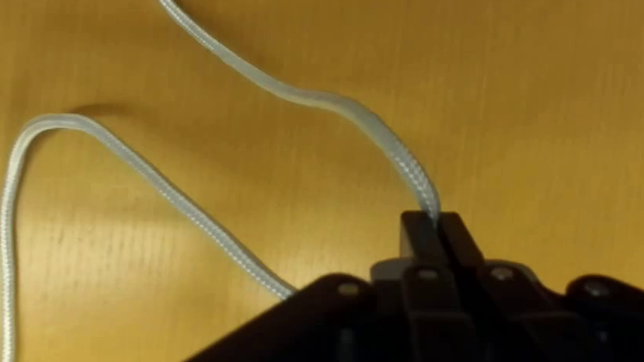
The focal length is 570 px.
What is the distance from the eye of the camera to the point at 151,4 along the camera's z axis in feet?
0.947

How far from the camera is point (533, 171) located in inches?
12.96

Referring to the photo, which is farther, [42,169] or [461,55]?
[461,55]

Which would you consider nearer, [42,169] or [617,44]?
[42,169]

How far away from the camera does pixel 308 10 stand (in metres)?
0.302

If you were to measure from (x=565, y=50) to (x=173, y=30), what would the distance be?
0.724ft

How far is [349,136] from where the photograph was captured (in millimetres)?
310

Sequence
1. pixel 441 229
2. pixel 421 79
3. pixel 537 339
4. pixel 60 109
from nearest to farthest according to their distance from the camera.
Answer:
pixel 537 339 → pixel 441 229 → pixel 60 109 → pixel 421 79

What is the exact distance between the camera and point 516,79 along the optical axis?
0.324 meters

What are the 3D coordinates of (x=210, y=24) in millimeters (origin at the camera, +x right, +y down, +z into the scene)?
(-58, -81, 294)

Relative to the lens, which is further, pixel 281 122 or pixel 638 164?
pixel 638 164

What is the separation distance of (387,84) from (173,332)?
175 millimetres

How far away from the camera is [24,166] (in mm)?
282

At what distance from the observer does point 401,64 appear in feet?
1.023

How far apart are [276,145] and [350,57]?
62 mm

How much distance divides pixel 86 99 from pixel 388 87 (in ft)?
0.514

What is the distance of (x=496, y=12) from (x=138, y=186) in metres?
0.217

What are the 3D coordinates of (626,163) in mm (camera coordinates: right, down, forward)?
(183, -11, 339)

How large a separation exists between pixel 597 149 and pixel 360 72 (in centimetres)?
15.1

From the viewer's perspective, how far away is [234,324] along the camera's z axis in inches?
12.04

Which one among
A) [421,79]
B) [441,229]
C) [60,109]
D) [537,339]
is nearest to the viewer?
[537,339]

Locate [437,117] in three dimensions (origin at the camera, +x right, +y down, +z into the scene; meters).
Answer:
(0.065, -0.035, 0.318)

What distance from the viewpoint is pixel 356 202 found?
1.025 ft
